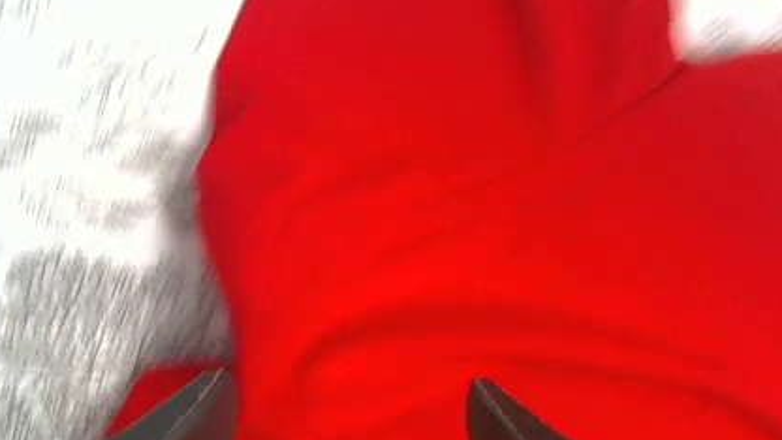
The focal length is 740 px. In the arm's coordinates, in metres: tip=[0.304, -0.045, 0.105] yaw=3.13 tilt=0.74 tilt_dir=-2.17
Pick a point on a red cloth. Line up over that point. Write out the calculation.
Red cloth: at (469, 173)
Spot straight below the gripper: (216, 287)
Offset right in the image ≈ 0.093 m
Offset up in the image ≈ 0.031 m
Image right, in the arm's axes = (cos(yaw), sin(yaw)) = (cos(3.13), sin(3.13)) = (-1.000, 0.012)
Image up, in the arm's axes = (-sin(yaw), cos(yaw)) = (-0.012, -1.000)
Move = offset right × image right + offset up × image up = 0.093 × (-1.000, 0.012) + 0.031 × (-0.012, -1.000) = (-0.093, -0.030) m
New position = tip + move = (0.304, -0.045) + (-0.093, -0.030) = (0.211, -0.075) m
Length of the move = √((-0.093)² + (-0.030)²) = 0.098 m
Lined up to begin with (within 0.02 m)? 0.098 ≥ 0.02, so no
